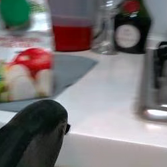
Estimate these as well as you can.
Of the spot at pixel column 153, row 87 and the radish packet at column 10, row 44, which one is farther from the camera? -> spot at pixel column 153, row 87
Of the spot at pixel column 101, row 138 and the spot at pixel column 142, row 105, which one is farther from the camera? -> spot at pixel column 142, row 105
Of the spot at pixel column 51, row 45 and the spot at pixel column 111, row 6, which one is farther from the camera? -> spot at pixel column 111, row 6
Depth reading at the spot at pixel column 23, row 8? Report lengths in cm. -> 27.5
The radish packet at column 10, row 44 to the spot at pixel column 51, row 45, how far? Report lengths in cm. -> 4.3
